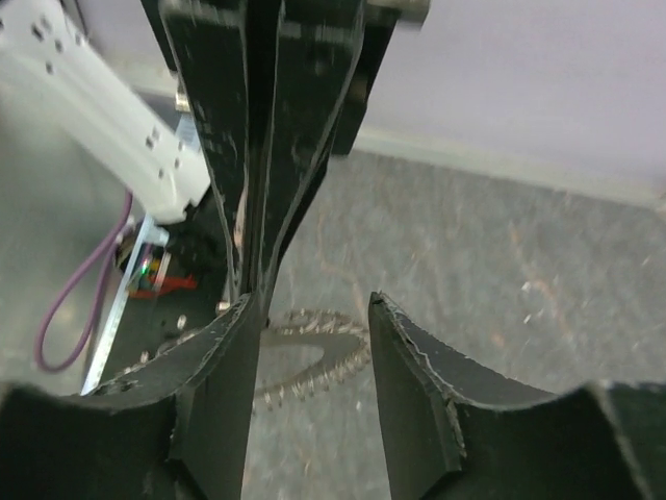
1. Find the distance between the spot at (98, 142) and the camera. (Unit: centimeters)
Approximately 35.7 cm.
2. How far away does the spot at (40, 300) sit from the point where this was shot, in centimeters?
Somewhere near 48.6 cm.
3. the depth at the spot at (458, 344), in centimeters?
55.8 cm.
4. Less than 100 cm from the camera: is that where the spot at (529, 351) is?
yes
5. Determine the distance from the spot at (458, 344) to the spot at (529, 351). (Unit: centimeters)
The distance is about 9.4 cm.
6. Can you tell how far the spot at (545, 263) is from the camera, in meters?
0.640 m.
